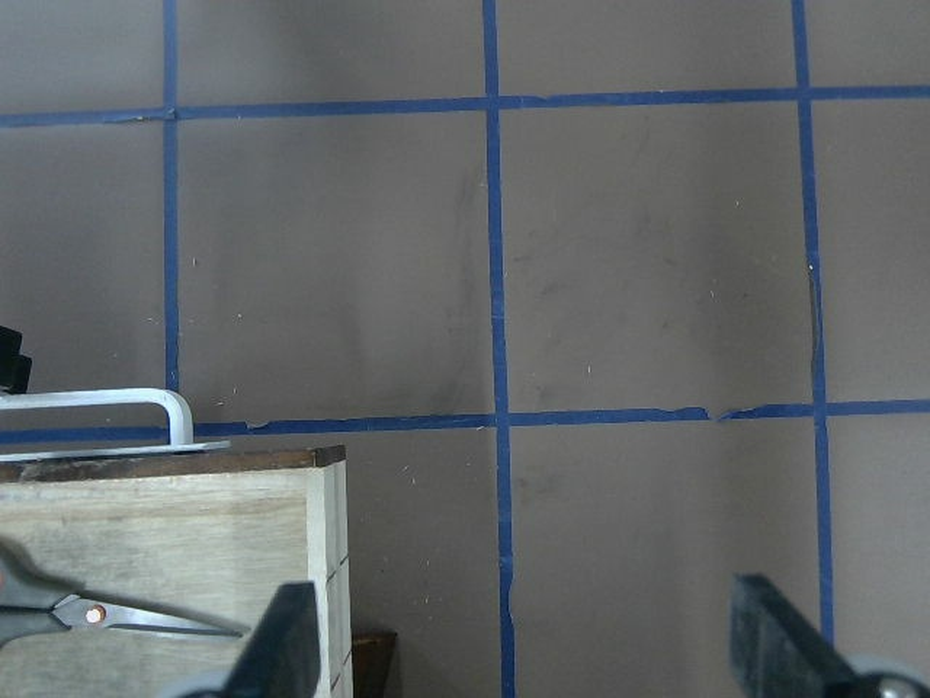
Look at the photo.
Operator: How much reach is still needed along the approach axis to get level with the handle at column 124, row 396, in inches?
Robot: 7.5 inches
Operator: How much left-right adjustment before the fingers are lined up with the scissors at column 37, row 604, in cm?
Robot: Left: 24.5 centimeters
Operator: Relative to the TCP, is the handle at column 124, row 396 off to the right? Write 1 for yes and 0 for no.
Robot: 0
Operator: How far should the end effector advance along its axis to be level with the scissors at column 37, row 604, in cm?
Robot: 18.8 centimeters
